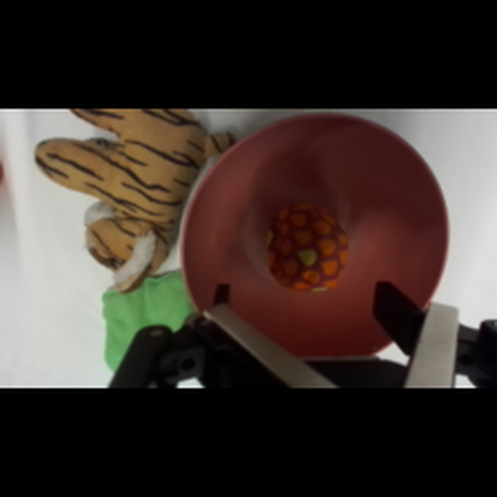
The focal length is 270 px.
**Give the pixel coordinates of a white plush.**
This photo doesn't show any white plush.

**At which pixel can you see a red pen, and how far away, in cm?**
I don't see a red pen.

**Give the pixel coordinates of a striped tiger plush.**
(145, 183)

